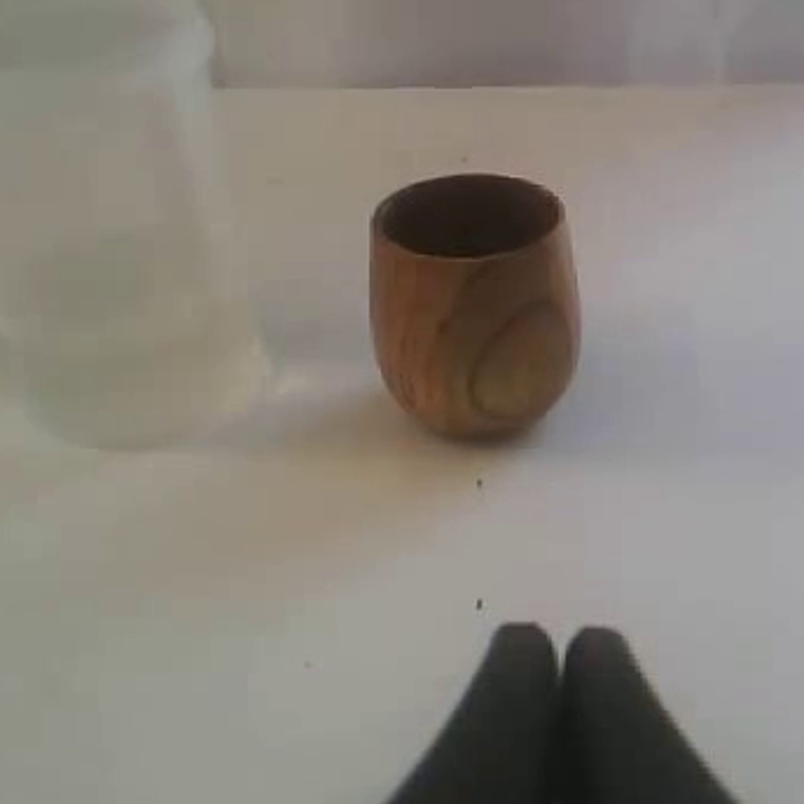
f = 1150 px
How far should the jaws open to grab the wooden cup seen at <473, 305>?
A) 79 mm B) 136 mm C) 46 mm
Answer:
A)
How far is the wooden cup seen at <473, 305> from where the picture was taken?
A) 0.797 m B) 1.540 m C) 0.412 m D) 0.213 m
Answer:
C)
